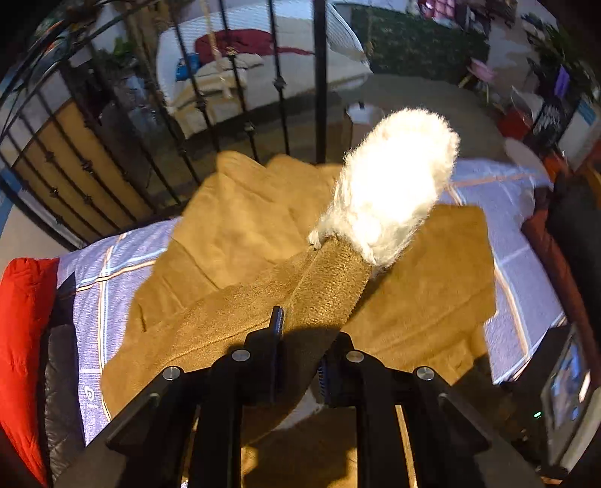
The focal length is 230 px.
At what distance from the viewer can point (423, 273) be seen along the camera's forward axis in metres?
0.216

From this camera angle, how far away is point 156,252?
0.307 m

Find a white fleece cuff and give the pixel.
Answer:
[394, 187]

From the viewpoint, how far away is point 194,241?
0.250 metres

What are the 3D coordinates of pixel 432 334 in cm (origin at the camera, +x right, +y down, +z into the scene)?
(12.8, 7.9, 18.7)

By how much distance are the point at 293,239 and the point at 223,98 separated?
3.260 ft

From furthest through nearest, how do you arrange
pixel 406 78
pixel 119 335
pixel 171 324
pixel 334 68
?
pixel 406 78 > pixel 334 68 > pixel 119 335 > pixel 171 324

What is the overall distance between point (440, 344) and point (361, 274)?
0.157 metres

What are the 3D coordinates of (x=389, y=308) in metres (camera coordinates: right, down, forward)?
(0.083, 0.053, 0.201)

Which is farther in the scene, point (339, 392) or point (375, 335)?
point (375, 335)

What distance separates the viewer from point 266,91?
926 millimetres

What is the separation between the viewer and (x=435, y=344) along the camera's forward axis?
0.183 m

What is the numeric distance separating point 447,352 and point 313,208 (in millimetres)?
217

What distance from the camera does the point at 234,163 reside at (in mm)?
270

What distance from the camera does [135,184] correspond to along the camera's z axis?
65.7cm

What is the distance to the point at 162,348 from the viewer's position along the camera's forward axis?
0.174 meters

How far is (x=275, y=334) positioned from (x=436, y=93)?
2.678 metres

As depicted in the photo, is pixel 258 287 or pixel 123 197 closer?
pixel 258 287
